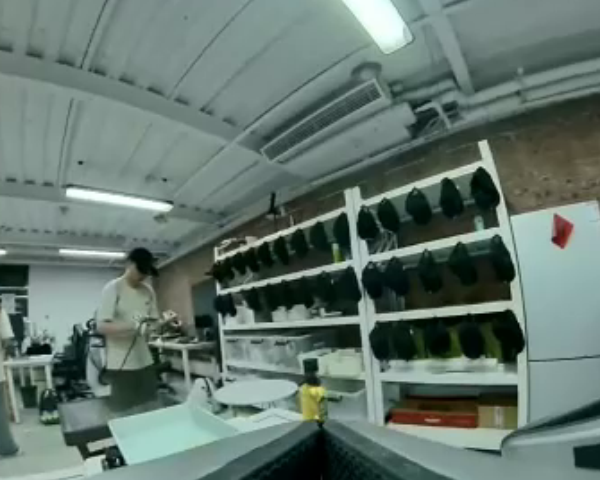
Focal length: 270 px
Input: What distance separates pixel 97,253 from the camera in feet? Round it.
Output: ~16 feet
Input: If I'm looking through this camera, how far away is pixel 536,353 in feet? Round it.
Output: ~4 feet
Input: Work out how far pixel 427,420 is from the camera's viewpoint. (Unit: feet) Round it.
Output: ~5 feet
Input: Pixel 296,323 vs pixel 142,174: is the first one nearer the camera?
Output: yes
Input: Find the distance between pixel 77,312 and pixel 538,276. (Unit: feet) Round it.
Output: ~23 feet
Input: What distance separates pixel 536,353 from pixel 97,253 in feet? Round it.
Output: ~22 feet
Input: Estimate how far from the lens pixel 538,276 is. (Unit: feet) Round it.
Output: ~4 feet
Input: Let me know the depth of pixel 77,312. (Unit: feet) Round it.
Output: ~15 feet
